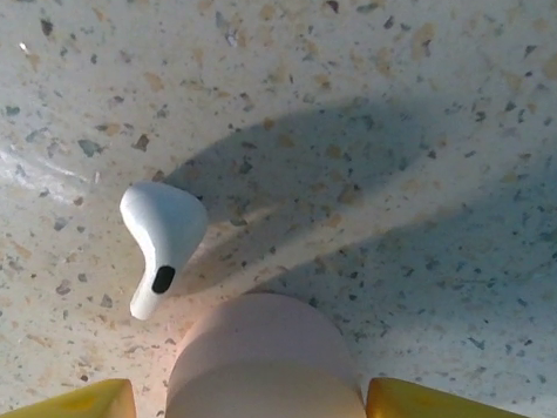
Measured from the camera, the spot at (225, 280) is 3.9 inches away.
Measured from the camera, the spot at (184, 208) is 3.2 inches away.
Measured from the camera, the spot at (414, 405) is 3.0 inches away.
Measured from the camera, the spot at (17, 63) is 3.0 inches away.
